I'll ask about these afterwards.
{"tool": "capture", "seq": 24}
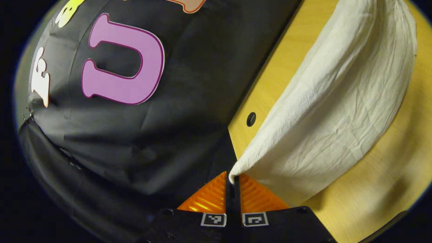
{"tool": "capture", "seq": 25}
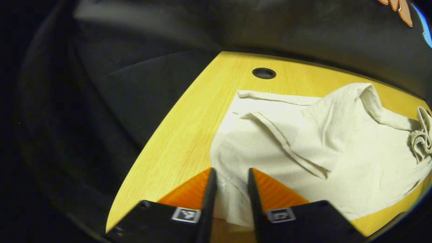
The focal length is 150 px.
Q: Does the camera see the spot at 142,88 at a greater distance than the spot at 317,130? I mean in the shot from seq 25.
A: Yes.
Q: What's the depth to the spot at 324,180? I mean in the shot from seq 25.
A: Approx. 11.4 centimeters.
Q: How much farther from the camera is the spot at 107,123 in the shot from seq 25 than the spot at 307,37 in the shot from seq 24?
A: 10.0 centimeters.
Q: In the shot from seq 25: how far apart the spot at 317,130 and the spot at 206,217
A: Approx. 17.3 centimeters.
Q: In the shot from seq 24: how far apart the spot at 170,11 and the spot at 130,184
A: Approx. 77.7 centimeters.
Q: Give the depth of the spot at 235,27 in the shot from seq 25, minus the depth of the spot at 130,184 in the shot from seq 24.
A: -24.7 centimeters.
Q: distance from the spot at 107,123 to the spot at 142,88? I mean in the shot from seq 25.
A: Approx. 18.5 centimeters.
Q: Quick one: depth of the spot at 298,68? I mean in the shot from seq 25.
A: Approx. 31.5 centimeters.
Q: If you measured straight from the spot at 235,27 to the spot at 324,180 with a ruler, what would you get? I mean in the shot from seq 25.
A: Approx. 39.8 centimeters.
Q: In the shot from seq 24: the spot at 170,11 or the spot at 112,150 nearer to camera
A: The spot at 170,11.
